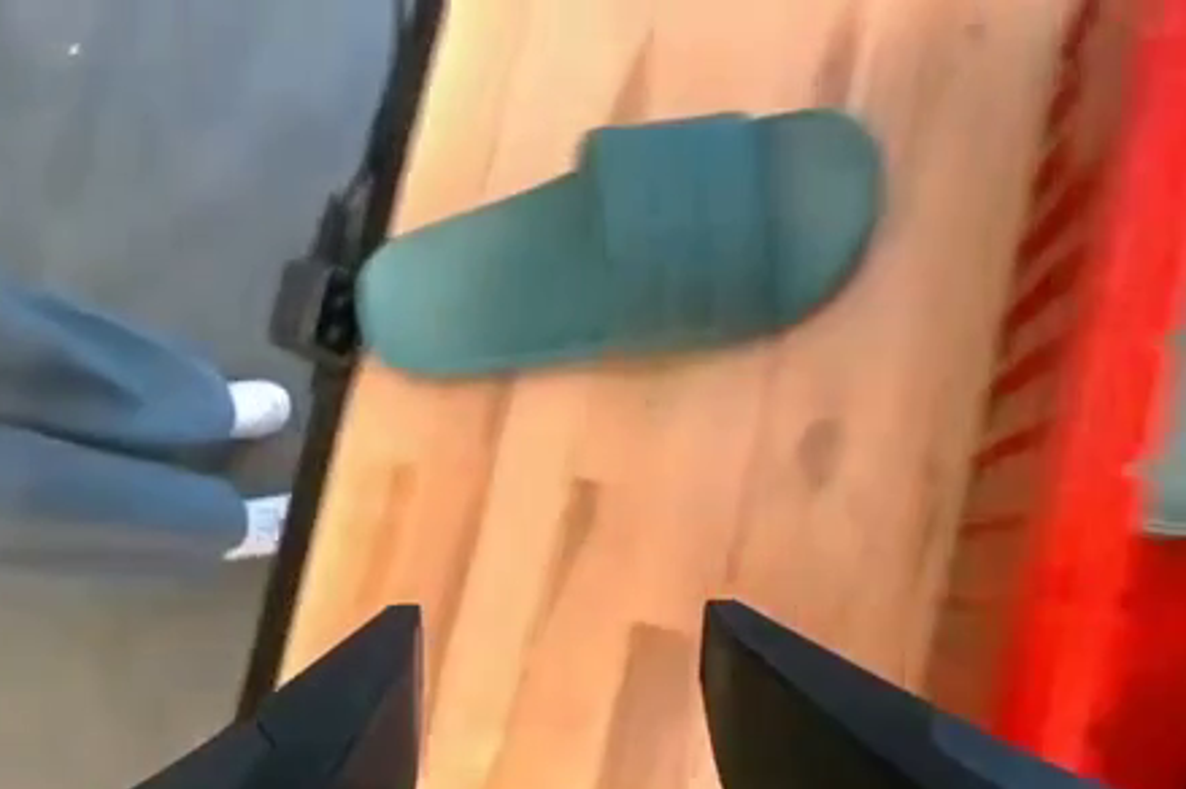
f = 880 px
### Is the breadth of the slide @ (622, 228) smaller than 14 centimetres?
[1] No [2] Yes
[2]

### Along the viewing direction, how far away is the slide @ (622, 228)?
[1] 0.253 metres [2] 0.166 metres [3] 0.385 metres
[3]

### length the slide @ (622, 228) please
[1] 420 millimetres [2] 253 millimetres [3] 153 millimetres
[2]

